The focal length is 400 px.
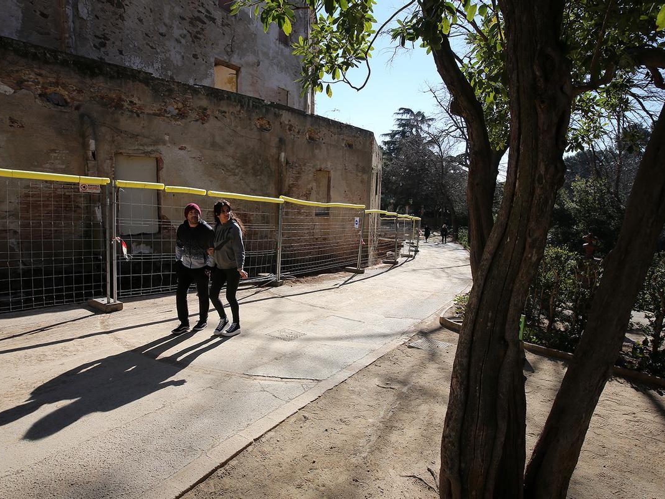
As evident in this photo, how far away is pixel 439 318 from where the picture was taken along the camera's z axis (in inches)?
261

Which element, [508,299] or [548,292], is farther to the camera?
[548,292]

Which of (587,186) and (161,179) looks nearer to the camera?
(161,179)

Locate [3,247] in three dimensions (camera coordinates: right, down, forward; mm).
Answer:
(-6235, -29, 7529)

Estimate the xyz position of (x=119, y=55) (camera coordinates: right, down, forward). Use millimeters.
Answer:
(-6750, -6162, 12657)

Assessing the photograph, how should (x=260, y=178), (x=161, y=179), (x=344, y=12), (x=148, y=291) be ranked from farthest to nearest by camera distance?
1. (x=260, y=178)
2. (x=161, y=179)
3. (x=148, y=291)
4. (x=344, y=12)

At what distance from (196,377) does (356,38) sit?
361 cm

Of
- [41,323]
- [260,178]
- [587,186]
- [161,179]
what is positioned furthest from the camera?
[587,186]

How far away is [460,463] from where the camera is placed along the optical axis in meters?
2.11

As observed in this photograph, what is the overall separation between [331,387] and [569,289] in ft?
13.1

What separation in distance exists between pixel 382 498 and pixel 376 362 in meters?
2.14

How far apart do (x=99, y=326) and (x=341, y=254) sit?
8300 mm

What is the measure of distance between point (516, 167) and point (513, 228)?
30 centimetres

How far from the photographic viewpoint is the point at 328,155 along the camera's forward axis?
13281 mm

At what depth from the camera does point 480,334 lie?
2106mm

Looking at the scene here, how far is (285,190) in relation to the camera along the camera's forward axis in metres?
11.9

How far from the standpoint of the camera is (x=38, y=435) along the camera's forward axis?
2.80 m

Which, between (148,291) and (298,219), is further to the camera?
(298,219)

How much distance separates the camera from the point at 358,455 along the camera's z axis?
2.93 metres

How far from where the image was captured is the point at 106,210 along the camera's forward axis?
5.67m

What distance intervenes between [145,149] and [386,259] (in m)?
8.69

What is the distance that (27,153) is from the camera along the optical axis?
25.3 ft

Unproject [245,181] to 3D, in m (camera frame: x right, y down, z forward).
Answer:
(-2.41, -1.86, 11.01)
